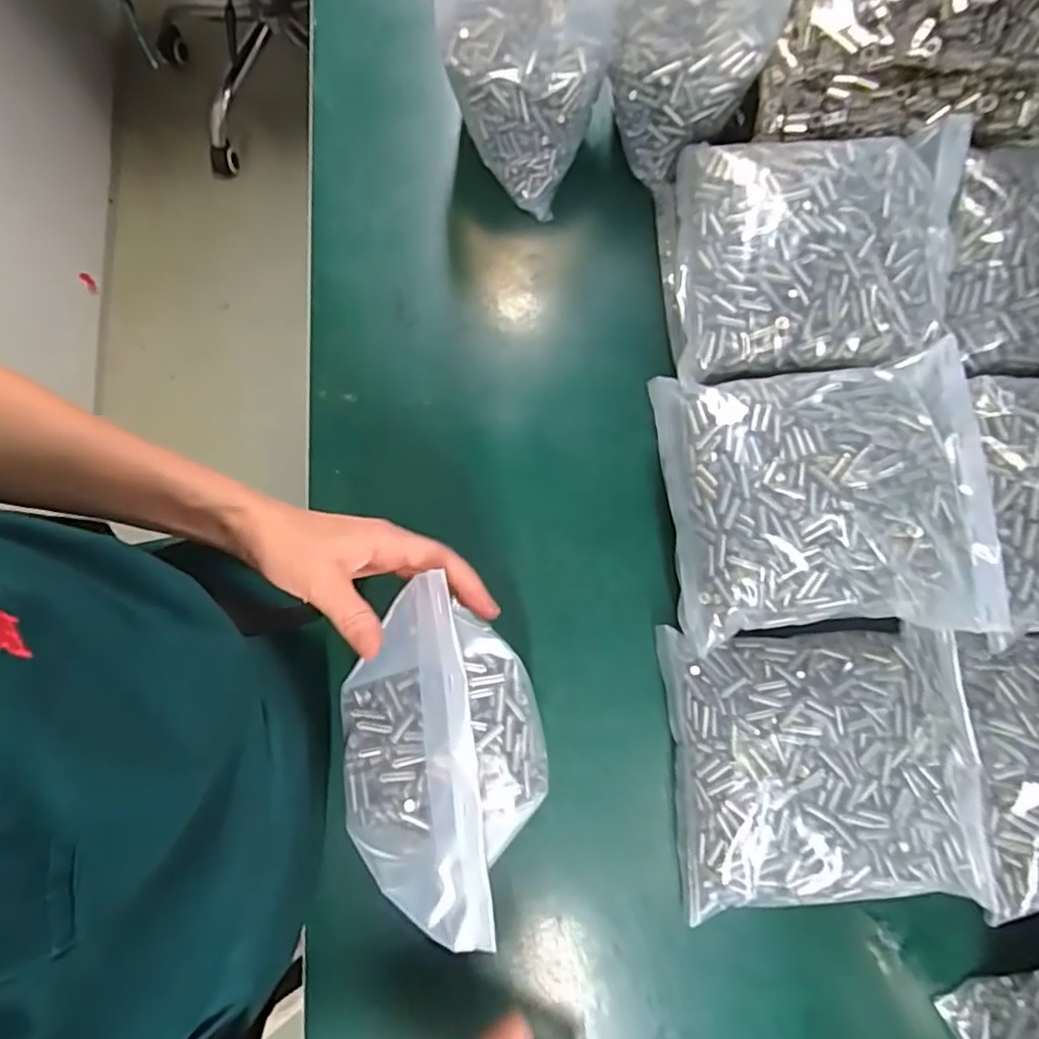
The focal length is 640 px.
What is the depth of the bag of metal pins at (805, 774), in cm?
43.3
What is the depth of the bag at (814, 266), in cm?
43.8
